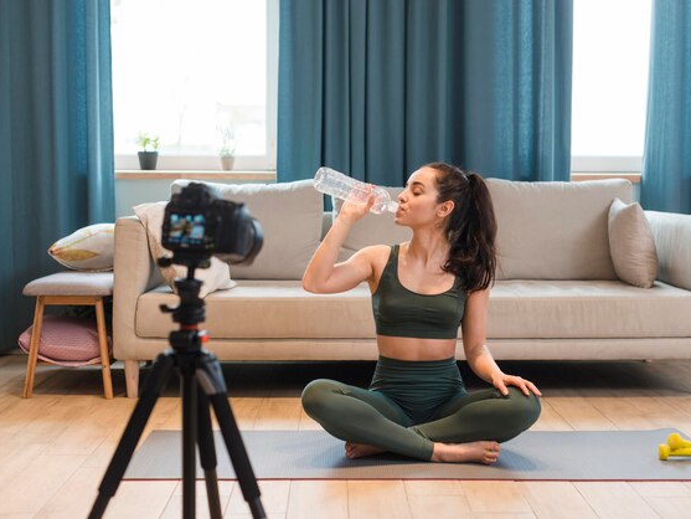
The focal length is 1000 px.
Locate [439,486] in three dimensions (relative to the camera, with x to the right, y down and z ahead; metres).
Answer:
(0.24, 0.58, 2.57)

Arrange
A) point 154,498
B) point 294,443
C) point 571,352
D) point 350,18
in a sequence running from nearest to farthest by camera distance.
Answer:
point 154,498, point 294,443, point 571,352, point 350,18

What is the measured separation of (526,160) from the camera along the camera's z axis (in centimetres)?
463

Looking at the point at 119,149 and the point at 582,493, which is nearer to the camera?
the point at 582,493

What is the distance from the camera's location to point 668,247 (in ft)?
13.0

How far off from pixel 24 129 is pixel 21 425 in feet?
5.57

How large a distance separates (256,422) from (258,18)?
2271 millimetres

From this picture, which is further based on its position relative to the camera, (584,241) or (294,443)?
(584,241)

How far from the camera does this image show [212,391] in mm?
1571

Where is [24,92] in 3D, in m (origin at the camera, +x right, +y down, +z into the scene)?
(-1.43, -0.74, 4.47)

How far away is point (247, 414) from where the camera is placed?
3.40 m

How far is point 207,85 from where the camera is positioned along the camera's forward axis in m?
4.83

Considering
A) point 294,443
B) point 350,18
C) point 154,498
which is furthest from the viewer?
point 350,18

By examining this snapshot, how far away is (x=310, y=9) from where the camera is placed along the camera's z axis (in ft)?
14.7

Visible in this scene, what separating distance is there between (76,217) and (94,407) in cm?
130

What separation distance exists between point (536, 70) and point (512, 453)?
225cm

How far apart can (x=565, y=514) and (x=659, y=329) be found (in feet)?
4.90

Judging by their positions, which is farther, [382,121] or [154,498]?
[382,121]

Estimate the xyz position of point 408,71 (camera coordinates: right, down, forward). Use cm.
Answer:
(29, -85, 455)

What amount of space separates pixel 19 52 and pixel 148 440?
2.23m

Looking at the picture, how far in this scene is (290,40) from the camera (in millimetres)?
4506

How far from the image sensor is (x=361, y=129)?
14.9ft

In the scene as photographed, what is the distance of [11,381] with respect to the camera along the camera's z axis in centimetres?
397
